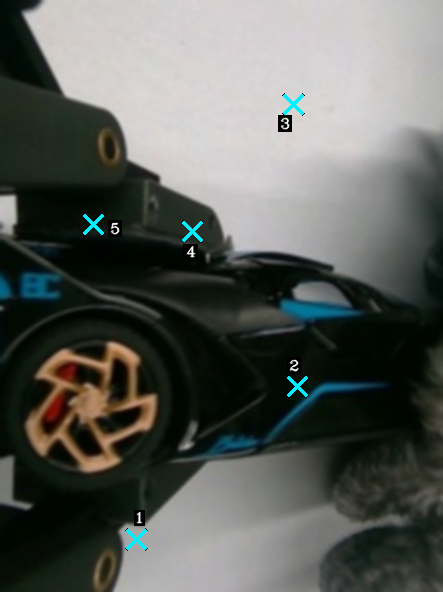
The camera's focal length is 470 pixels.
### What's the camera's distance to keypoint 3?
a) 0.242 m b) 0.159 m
b

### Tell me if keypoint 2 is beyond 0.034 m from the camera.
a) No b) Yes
b

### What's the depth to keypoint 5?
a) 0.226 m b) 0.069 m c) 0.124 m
b

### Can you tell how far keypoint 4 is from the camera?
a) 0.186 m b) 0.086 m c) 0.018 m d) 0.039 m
b

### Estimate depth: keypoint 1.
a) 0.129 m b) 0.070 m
a

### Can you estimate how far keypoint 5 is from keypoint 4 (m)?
0.022 m

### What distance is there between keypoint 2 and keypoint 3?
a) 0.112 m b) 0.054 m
a

